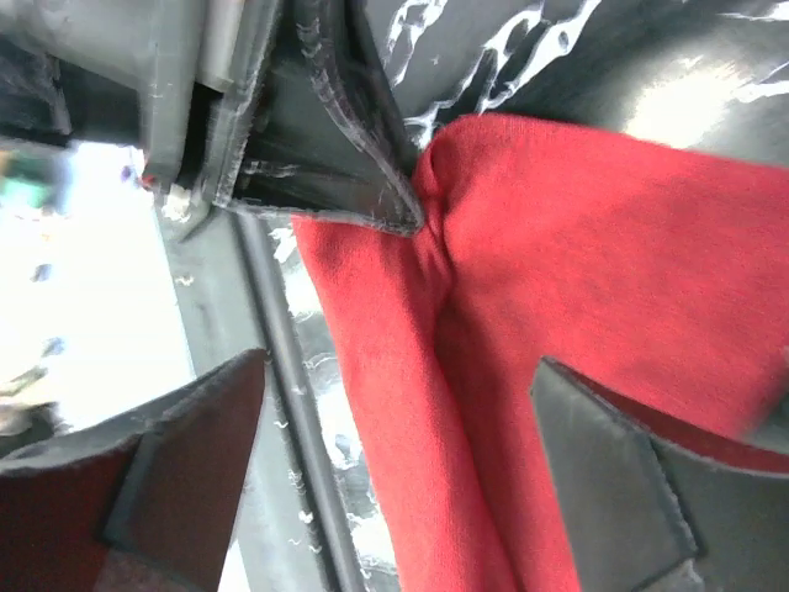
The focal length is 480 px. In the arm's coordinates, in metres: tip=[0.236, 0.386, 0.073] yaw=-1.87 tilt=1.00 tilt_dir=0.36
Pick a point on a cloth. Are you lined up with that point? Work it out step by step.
Cloth: at (618, 255)
Going straight down, the gripper lands at: (509, 331)
Offset right in the image ≈ 0.041 m
Offset up in the image ≈ 0.033 m
Image right, in the arm's axes = (cos(yaw), sin(yaw)) = (cos(-1.87), sin(-1.87)) = (-0.295, -0.956)
Image up, in the arm's axes = (-sin(yaw), cos(yaw)) = (0.956, -0.295)
Move = offset right × image right + offset up × image up = 0.041 × (-0.295, -0.956) + 0.033 × (0.956, -0.295) = (0.019, -0.049) m
New position = tip + move = (0.236, 0.386) + (0.019, -0.049) = (0.255, 0.337) m
Distance to move = √(0.019² + (-0.049)²) = 0.053 m
Lined up (within 0.02 m)? 0.053 ≥ 0.02, so no
